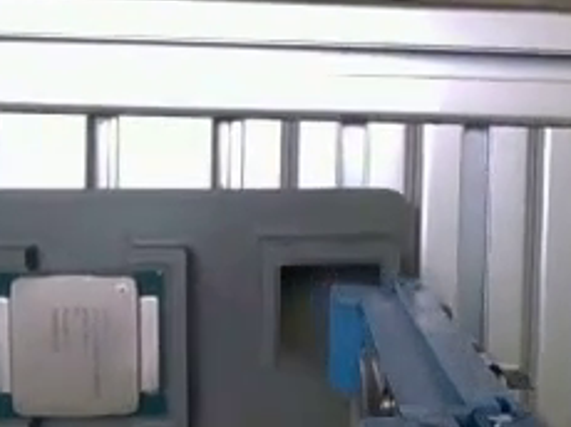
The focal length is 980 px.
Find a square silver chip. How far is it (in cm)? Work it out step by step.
Location: (75, 323)
Edge pixels: (73, 276), (73, 415)
Apparent span = 415 − 276 = 139 px
Physical span ≈ 4.2 cm
Depth = focal length × physical span ÷ apparent span = 980 × 4.2 ÷ 139 = 29.6 cm
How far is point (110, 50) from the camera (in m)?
0.31
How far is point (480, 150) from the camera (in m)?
0.32
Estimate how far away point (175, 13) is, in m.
0.31
